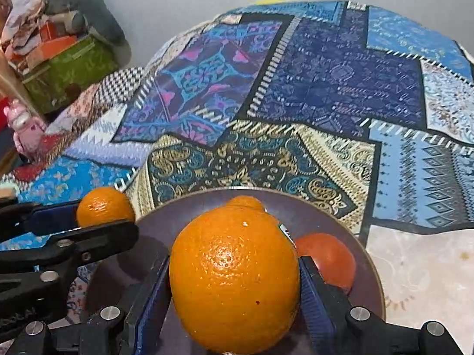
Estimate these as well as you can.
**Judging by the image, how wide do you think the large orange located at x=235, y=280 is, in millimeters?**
Around 52 mm

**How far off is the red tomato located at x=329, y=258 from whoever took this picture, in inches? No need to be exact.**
Around 5 in

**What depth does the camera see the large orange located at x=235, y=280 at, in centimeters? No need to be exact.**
Around 9 cm

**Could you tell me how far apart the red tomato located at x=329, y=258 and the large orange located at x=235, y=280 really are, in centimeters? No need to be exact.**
Around 7 cm

